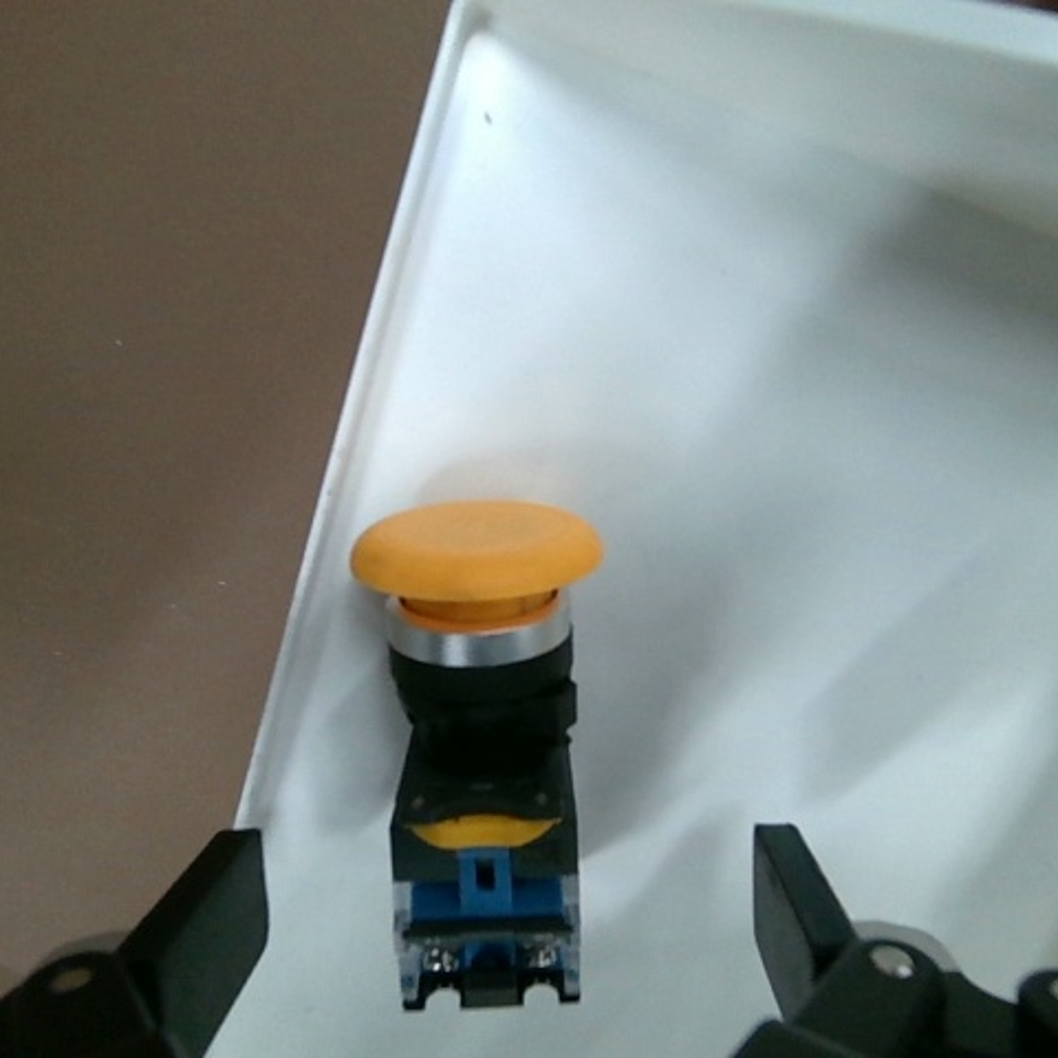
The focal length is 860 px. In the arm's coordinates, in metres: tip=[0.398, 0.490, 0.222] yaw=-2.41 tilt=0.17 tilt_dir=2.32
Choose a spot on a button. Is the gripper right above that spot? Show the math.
Button: at (477, 730)
Where the gripper would land: (508, 842)
Error right in the picture: about -0.002 m
Error up in the picture: about 0.038 m
Picture right, in the arm's axes = (cos(yaw), sin(yaw)) = (cos(-2.41), sin(-2.41)) = (-0.744, -0.668)
Picture up, in the arm's axes = (-sin(yaw), cos(yaw)) = (0.668, -0.744)
Move = error right * picture right + error up * picture up = -0.002 * (-0.744, -0.668) + 0.038 * (0.668, -0.744) = (0.027, -0.027) m
Goal = tip + move = (0.398, 0.490) + (0.027, -0.027) = (0.425, 0.463) m
Length of the move = sqrt(0.027^2 + (-0.027)^2) = 0.038 m
Lined up (within 0.02 m)? 0.038 >= 0.02, so no
